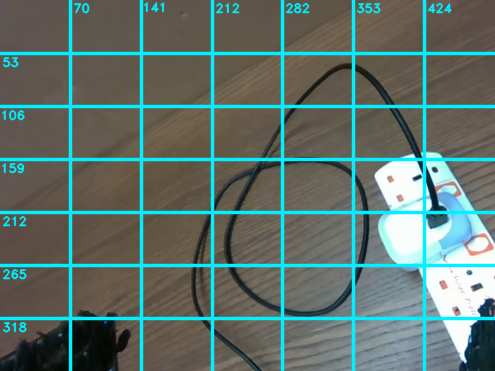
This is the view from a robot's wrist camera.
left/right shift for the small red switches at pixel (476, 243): Right by 15.0 cm.
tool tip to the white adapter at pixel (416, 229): 22.2 cm.
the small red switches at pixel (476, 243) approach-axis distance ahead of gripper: 19.0 cm.
